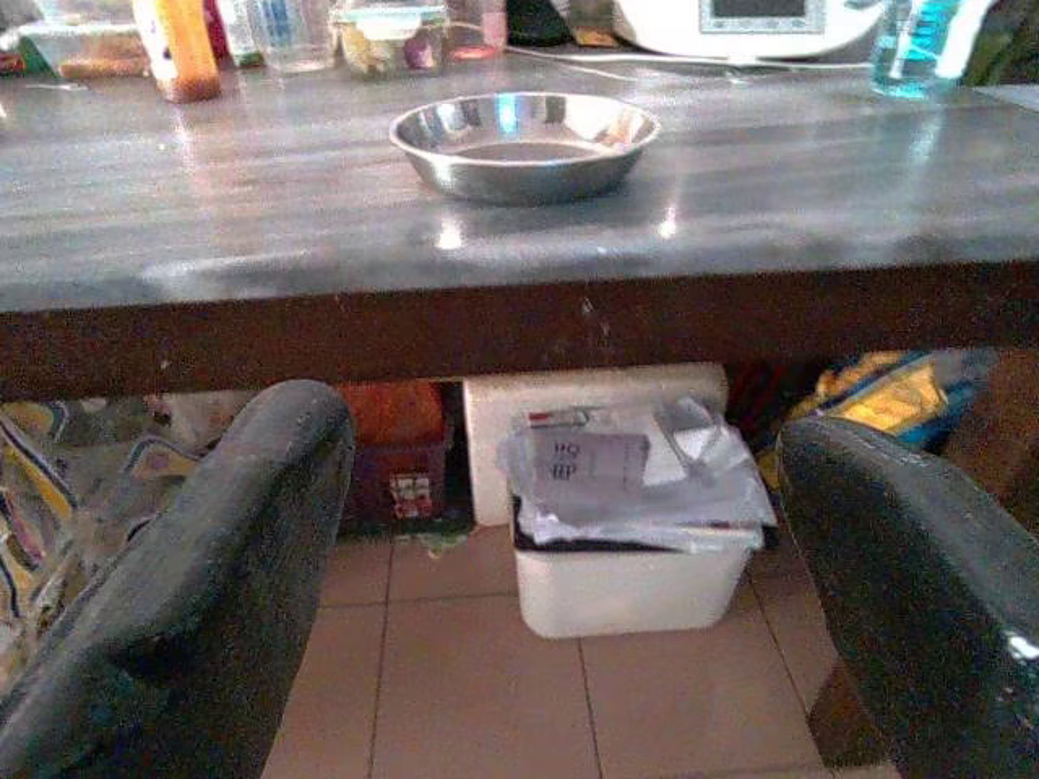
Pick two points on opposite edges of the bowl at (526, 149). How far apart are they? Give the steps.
Real size ≈ 12.6 cm
Edge pixels: (403, 149), (642, 149)
Size in the image = 642 - 403 = 239 px
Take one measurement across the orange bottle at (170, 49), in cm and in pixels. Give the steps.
Real size ≈ 5.0 cm
Edge pixels: (148, 54), (208, 41)
Size in the image = √((208 - 148)² + (54 - 41)²) = 61 px
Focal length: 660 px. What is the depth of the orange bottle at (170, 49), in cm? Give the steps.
Depth = focal length × real size / size in the image = 660 × 5.0 / 61 = 54.1 cm
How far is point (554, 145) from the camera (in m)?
0.42
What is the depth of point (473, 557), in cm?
104.0
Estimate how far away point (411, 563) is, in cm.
103.5
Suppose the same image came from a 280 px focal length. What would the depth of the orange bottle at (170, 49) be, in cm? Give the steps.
Depth = focal length × real size / size in the image = 280 × 5.0 / 61 = 23.0 cm
